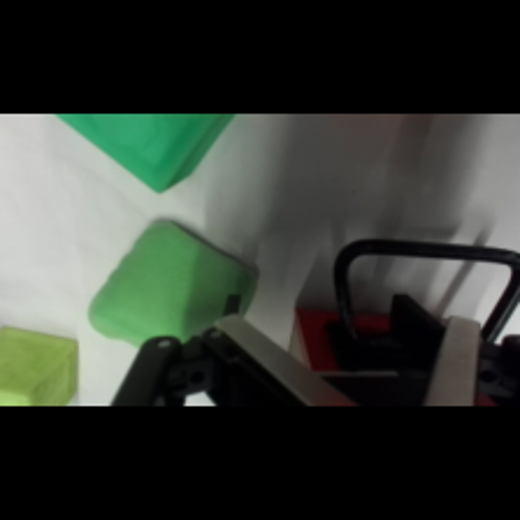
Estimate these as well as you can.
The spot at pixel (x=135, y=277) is 3.1 centimeters above the table.
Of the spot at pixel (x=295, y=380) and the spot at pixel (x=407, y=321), the spot at pixel (x=407, y=321) is lower.
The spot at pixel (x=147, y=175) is 5.1 centimeters above the table.
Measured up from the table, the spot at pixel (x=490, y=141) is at 0.0 centimeters.
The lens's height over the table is 17.8 centimeters.
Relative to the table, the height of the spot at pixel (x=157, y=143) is 5.0 centimeters.
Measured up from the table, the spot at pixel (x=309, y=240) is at 0.0 centimeters.
